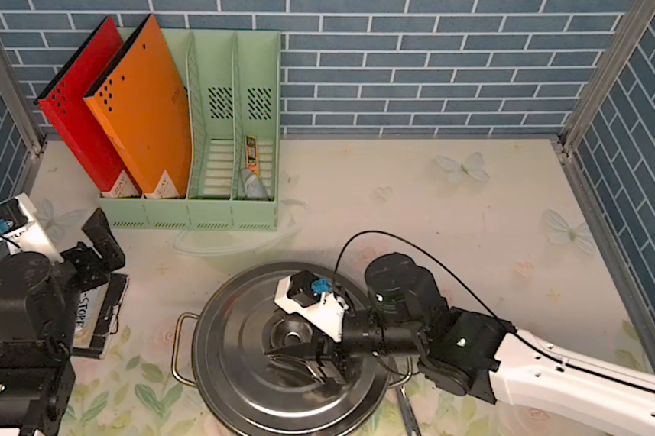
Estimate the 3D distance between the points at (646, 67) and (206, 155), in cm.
85.4
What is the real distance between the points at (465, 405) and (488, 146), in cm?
60.8
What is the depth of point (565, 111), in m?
1.227
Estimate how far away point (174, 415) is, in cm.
85.3
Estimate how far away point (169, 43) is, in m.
1.058
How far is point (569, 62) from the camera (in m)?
1.125
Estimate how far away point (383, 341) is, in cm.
64.9
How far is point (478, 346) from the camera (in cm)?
57.4
